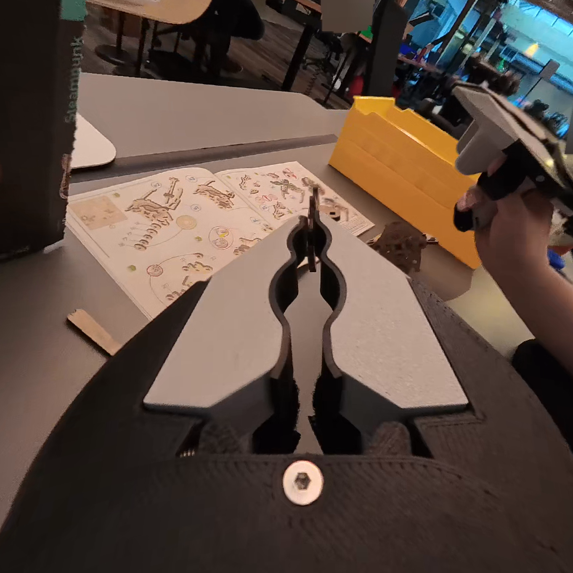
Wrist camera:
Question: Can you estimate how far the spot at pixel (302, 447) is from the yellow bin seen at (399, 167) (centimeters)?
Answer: About 38cm.

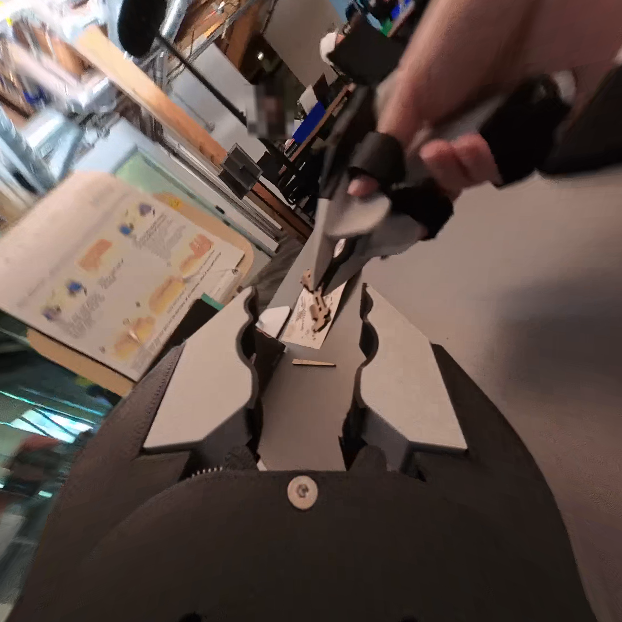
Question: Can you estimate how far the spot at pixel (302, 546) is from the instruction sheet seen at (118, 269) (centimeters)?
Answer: About 53cm.

